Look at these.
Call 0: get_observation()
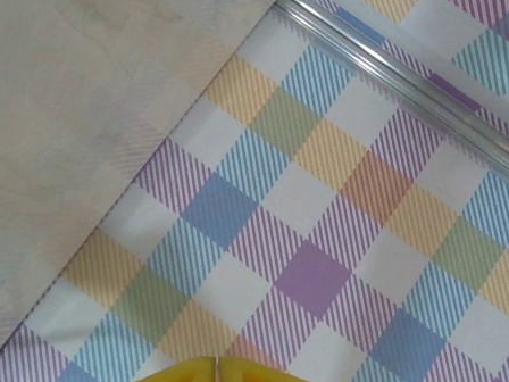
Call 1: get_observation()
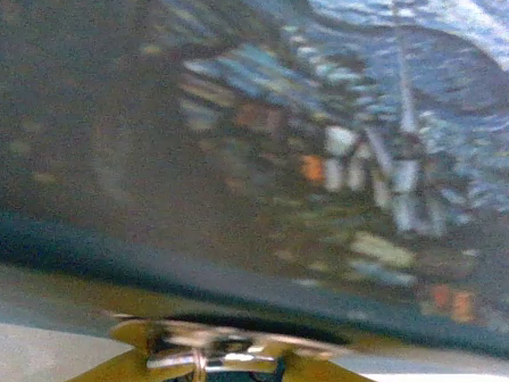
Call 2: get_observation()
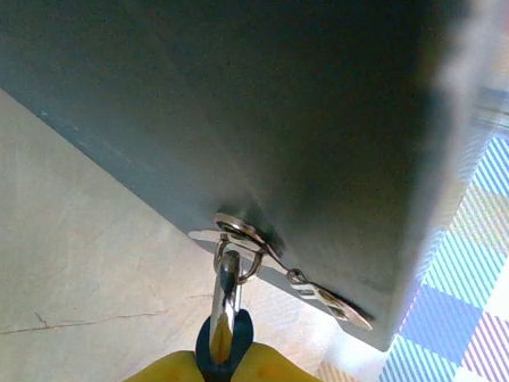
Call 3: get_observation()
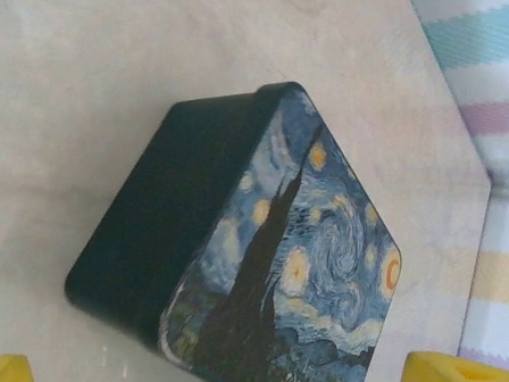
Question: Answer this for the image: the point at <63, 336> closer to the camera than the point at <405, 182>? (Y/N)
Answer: Y

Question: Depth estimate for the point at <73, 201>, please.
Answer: 19.8 centimeters

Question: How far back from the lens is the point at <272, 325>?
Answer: 19.6 centimeters

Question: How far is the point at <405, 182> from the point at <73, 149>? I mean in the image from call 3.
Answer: 39.6 centimeters

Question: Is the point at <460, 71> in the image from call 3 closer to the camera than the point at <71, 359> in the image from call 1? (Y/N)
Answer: N

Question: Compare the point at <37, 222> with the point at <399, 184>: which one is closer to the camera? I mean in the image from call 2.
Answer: the point at <399, 184>

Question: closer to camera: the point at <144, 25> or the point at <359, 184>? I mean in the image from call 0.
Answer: the point at <144, 25>

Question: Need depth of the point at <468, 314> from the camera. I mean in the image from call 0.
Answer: 70.6 centimeters

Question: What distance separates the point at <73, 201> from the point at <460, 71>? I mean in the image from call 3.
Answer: 55.3 centimeters

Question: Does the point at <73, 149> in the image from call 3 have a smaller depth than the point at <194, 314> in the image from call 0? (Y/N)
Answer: Y

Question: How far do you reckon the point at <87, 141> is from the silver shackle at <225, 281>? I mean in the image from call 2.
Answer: 4.1 centimeters

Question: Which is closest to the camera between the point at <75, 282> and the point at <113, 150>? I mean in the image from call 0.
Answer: the point at <113, 150>

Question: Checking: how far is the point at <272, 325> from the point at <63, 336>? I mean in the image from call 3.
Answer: 9.6 centimeters

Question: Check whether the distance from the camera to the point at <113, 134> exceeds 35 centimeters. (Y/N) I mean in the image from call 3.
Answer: N

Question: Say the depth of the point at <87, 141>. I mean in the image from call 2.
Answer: 8.9 centimeters

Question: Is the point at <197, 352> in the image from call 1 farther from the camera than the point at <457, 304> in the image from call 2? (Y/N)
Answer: N

